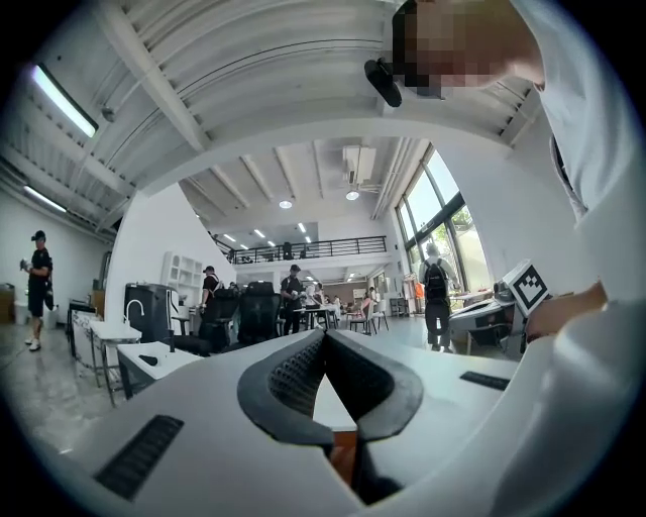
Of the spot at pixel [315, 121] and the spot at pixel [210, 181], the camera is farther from the spot at pixel [210, 181].
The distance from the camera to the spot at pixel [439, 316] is 1.65 m.
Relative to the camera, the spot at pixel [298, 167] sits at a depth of 6.02 m.
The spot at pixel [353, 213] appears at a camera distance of 7.59 m.
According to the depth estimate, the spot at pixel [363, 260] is 6.91 m from the camera.
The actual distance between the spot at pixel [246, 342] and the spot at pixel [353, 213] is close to 7.32 m.
